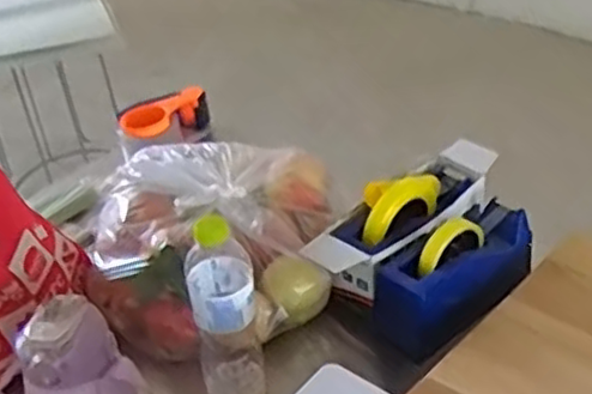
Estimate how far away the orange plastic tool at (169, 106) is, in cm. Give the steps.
Edge pixels: (117, 116), (209, 111)
Physical size parallel to the image plane ~ 15.3 cm
Apparent size = sqrt((209 - 117)**2 + (116 - 111)**2) = 92 px
Focal length ~ 800 px
Depth = focal length * physical size / apparent size = 800 * 15.3 / 92 = 133.0 cm
